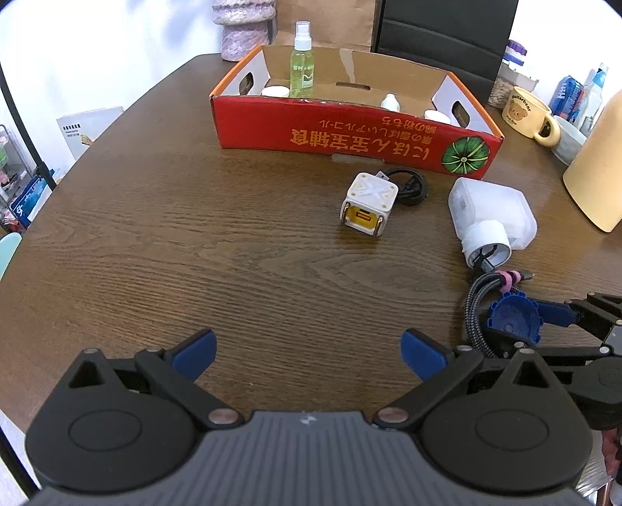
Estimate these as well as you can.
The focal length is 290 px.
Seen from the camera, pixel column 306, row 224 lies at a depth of 258 mm.
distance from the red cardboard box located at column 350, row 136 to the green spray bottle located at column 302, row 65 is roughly 140 mm
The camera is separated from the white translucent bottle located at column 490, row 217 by 226 mm.
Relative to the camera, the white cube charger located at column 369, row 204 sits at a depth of 229 mm.
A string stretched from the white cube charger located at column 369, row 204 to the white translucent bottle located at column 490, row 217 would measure 116 mm.
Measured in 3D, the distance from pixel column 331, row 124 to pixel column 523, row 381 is 278 mm.
